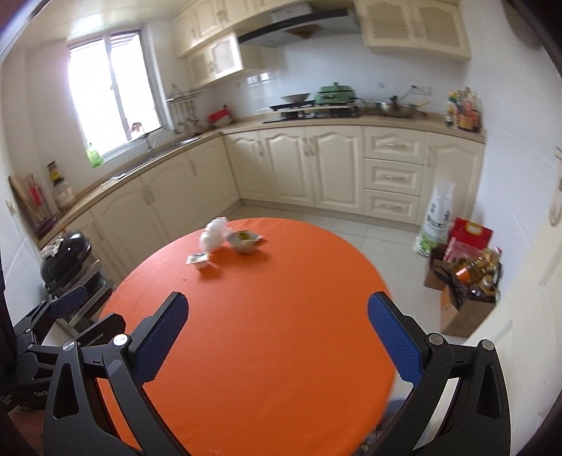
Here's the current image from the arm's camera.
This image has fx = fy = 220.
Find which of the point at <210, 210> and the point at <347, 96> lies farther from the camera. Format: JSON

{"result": "point at <210, 210>"}

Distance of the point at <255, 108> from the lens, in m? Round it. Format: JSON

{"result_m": 2.1}

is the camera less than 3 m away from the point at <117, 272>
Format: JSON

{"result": true}

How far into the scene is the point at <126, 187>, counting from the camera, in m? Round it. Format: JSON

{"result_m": 1.2}

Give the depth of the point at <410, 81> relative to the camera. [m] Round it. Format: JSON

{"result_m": 1.1}

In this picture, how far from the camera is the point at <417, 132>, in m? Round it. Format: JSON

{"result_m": 1.0}

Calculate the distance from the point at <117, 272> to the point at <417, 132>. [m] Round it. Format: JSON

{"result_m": 2.2}

